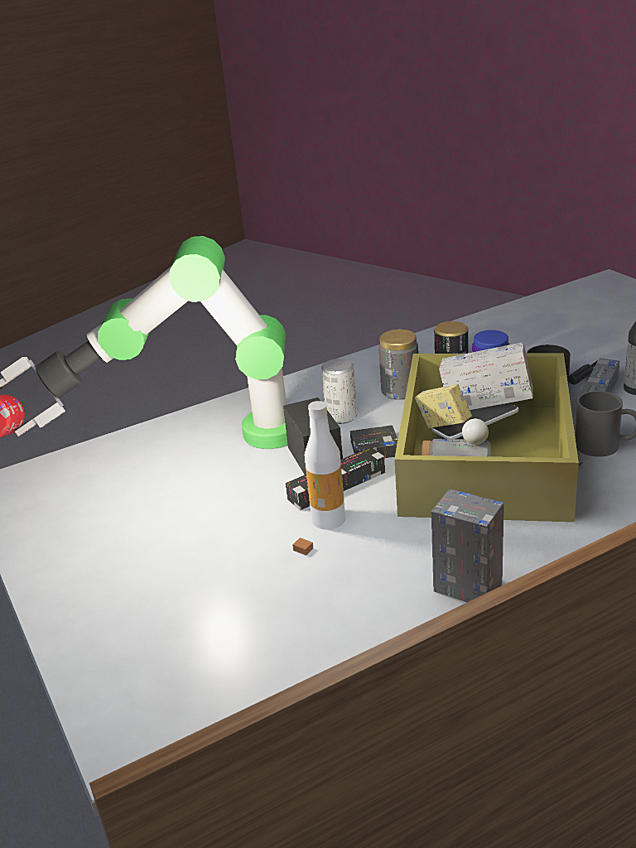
Prompt: Checking: how far is the screwdriver at pixel (x=581, y=373) from my camera right now?
Response: About 6.4 ft.

Prompt: Which is at less depth: the block at pixel (x=302, y=546) or pixel (x=489, y=802)?
Response: Pixel (x=489, y=802).

Prompt: Could you estimate how far the box at pixel (x=375, y=440) is from the camera?
Response: About 5.8 ft.

Prompt: what is distance of pixel (x=137, y=320) to the camera
Response: About 5.9 ft.

Prompt: please estimate depth for pixel (x=556, y=480)
Response: About 5.0 ft.

